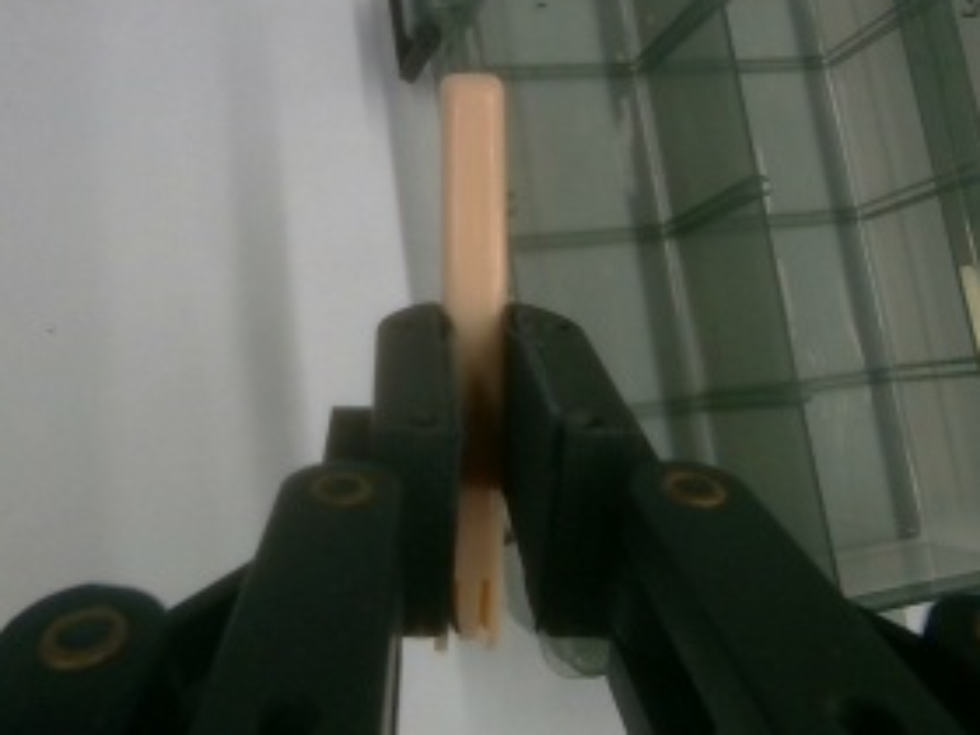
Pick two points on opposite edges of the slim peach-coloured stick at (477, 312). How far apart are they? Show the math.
Physical size ≈ 6.8 cm
Endpoints: (472, 74), (484, 638)
Size in the image = √((484 − 472)² + (638 − 74)²) = 564 px
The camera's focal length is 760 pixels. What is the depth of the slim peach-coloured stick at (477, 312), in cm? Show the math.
Distance = focal length × physical size / size in the image = 760 × 6.8 / 564 = 9.2 cm
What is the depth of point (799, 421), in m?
0.17
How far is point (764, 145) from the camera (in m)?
0.22
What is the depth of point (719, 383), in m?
0.20
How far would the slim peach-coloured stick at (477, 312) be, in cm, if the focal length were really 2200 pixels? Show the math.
Distance = focal length × physical size / size in the image = 2200 × 6.8 / 564 = 26.5 cm
